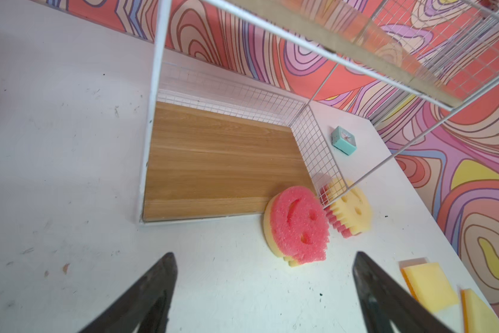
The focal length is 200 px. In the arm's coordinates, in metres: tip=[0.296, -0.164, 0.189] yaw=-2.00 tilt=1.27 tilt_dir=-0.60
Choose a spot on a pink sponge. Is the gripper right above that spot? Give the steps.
Pink sponge: pixel (298, 223)
Going straight down, the gripper lands at: (179, 316)
Gap right in the image ≈ 0.130 m
Gap up in the image ≈ 0.102 m
Image right, in the arm's axes = (cos(yaw), sin(yaw)) = (cos(-2.00), sin(-2.00)) = (-0.416, -0.909)
Image up, in the arm's axes = (-sin(yaw), cos(yaw)) = (0.909, -0.416)
Move = gap right × image right + gap up × image up = 0.130 × (-0.416, -0.909) + 0.102 × (0.909, -0.416) = (0.039, -0.161) m
Target = tip + move = (0.296, -0.164) + (0.039, -0.161) = (0.335, -0.325) m
Distance to move = √(0.039² + (-0.161)²) = 0.166 m
Lined up (within 0.02 m)? 0.166 ≥ 0.02, so no
